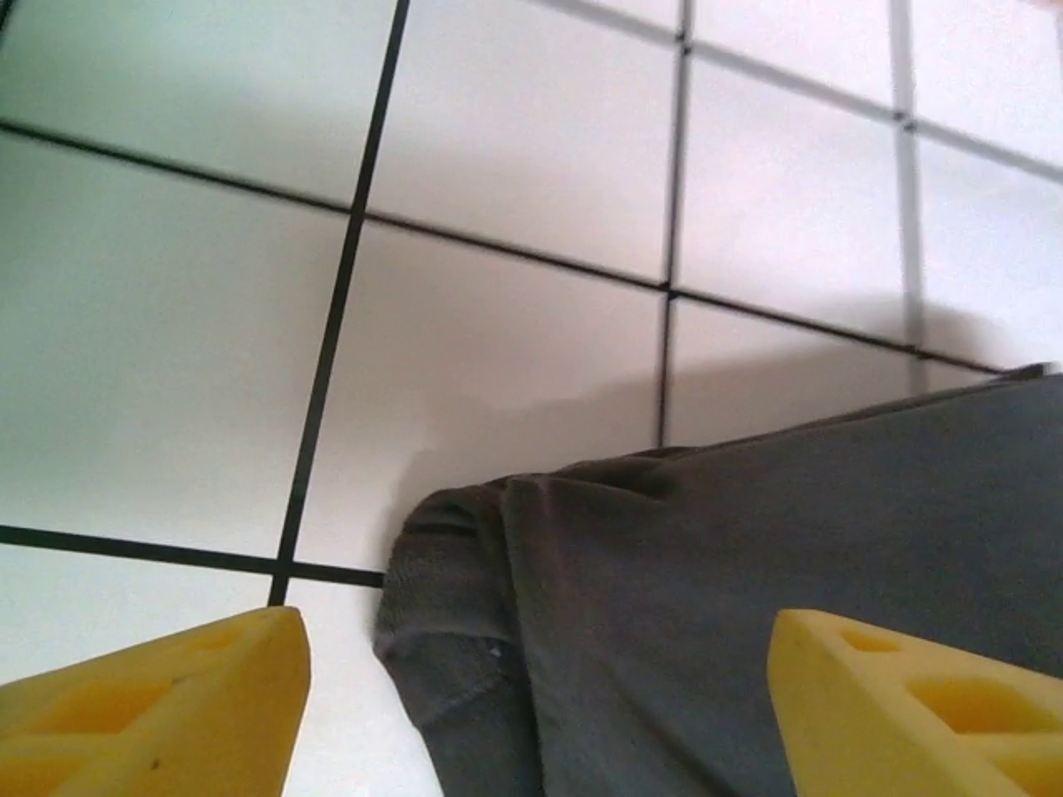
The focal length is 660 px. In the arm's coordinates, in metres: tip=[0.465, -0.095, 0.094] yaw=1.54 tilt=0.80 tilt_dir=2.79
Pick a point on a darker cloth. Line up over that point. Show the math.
Darker cloth: pixel (573, 623)
Spot straight below the gripper: (443, 621)
Error right in the picture ≈ 0.033 m
Error up in the picture ≈ -0.001 m
Picture right, in the arm's axes = (cos(yaw), sin(yaw)) = (cos(1.54), sin(1.54)) = (0.031, 1.000)
Picture up, in the arm's axes = (-sin(yaw), cos(yaw)) = (-1.000, 0.031)
Move = error right × picture right + error up × picture up = 0.033 × (0.031, 1.000) + (-0.001) × (-1.000, 0.031) = (0.002, 0.033) m
Goal = tip + move = (0.465, -0.095) + (0.002, 0.033) = (0.467, -0.062) m
Distance to move = √(0.002² + 0.033²) = 0.033 m
Lined up before the move (within 0.02 m)? 0.033 ≥ 0.02, so no
